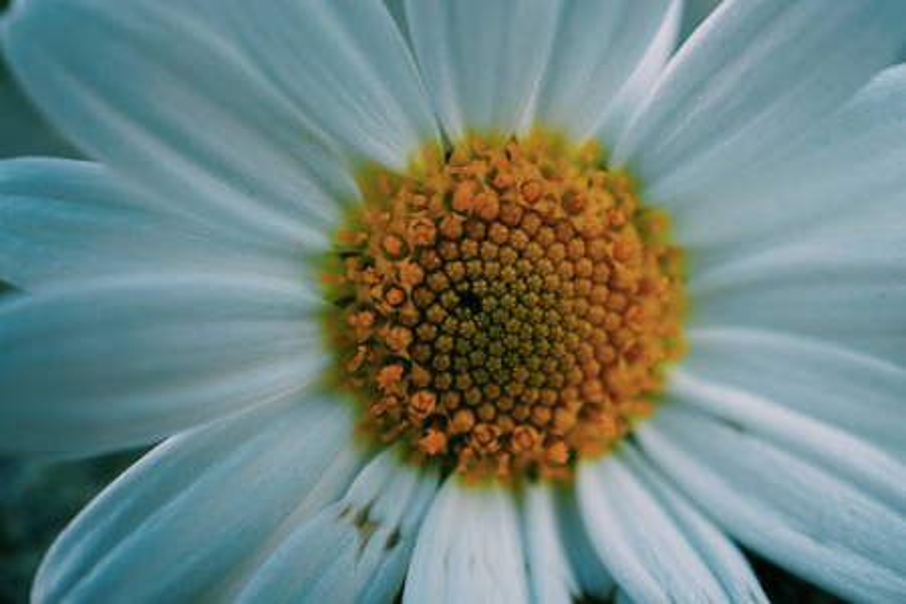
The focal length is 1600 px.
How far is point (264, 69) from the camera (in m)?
0.065
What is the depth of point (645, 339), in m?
0.076
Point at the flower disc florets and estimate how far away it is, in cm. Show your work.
Pixel: (504, 309)
Edges: (327, 329), (677, 288)
Span in pixels = √((677 − 327)² + (329 − 288)²) = 352 px
Actual span ≈ 1.6 cm
Distance from the camera = focal length × actual span ÷ span in pixels = 1600 × 1.6 ÷ 352 = 7.3 cm
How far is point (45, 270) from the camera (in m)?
0.063
